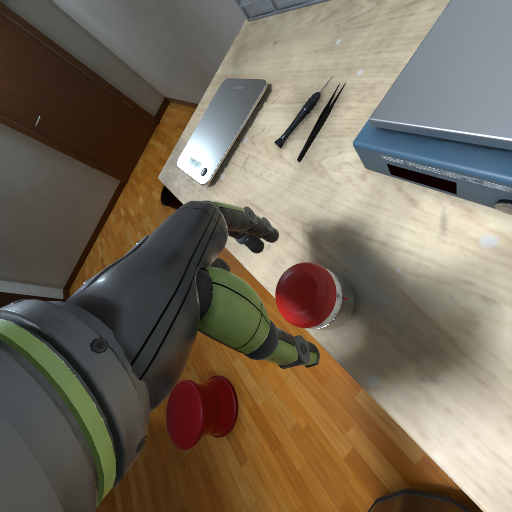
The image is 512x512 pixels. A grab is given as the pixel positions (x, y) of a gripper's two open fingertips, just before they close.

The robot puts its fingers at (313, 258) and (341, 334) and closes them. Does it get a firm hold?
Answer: Yes

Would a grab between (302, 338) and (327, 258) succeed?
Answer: Yes

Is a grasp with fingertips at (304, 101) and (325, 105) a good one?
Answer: Yes

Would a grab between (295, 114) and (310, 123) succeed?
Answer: Yes

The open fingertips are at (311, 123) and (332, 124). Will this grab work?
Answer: Yes

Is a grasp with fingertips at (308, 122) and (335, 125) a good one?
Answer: Yes

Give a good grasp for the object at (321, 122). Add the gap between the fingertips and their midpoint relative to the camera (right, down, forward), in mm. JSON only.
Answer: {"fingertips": [[312, 123], [329, 124]], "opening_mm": 29, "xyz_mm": [91, -185, 337]}

